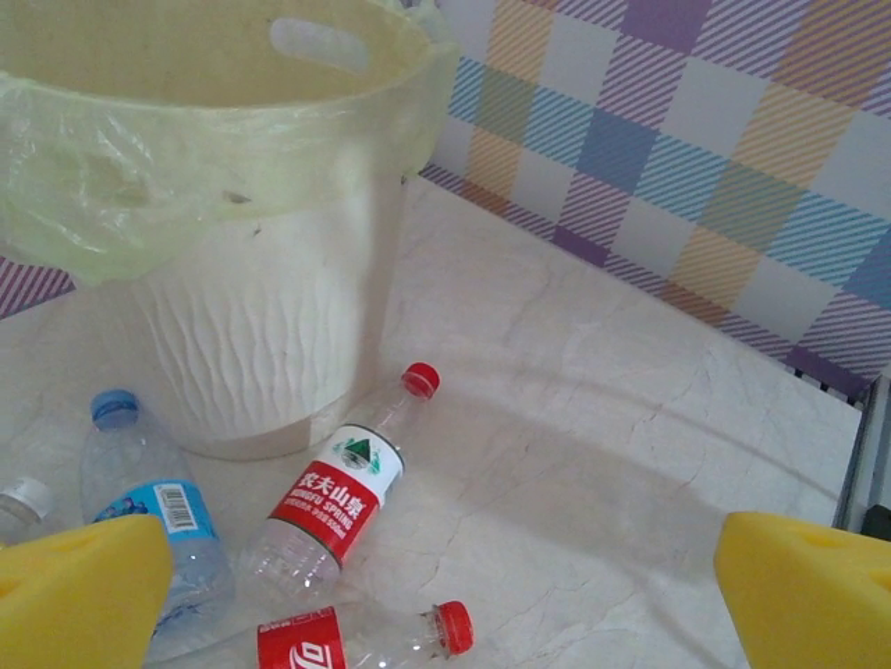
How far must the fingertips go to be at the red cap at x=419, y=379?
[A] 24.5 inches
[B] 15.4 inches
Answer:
B
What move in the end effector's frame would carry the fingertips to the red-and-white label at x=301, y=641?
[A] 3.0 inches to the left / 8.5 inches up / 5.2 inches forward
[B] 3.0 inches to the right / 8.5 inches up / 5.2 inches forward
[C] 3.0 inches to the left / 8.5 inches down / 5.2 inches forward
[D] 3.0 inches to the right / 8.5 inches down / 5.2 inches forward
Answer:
C
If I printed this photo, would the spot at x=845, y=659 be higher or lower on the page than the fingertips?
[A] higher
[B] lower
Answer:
B
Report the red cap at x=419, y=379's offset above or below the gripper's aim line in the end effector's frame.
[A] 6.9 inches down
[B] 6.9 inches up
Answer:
A
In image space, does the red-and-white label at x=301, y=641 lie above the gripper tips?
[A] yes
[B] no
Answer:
B
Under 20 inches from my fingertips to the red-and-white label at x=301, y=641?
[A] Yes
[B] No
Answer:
A
